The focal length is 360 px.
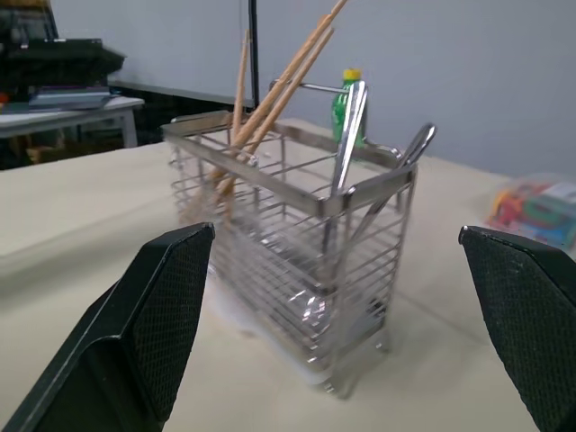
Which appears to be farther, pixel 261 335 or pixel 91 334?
pixel 261 335

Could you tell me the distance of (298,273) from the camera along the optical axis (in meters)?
0.246

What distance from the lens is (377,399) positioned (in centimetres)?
22.4

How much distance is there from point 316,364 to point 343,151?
148mm

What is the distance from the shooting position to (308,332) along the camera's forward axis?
25.5 cm

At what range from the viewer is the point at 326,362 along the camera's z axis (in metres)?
0.248

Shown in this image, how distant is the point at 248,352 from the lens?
26.4 cm

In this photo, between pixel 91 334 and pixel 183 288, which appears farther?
pixel 183 288

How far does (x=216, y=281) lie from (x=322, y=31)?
22.6 centimetres

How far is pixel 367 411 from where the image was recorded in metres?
0.217

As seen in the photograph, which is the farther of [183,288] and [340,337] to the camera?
[340,337]

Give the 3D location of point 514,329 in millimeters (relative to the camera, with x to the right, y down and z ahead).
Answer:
(49, 24, 76)

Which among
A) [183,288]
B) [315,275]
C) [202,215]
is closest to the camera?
[183,288]

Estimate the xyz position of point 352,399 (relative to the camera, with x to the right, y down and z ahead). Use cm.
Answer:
(4.3, 11.7, 22.5)

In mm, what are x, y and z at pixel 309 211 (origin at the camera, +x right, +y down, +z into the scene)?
(13, -3, 188)

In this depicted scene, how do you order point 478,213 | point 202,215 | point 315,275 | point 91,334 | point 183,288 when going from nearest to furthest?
point 91,334, point 183,288, point 315,275, point 202,215, point 478,213

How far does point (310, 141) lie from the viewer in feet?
0.858

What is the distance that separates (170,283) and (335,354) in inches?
8.32

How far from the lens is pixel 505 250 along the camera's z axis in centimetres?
8.0

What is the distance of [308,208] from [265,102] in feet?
0.433

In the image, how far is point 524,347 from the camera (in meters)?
0.073

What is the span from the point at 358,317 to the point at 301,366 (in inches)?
2.21
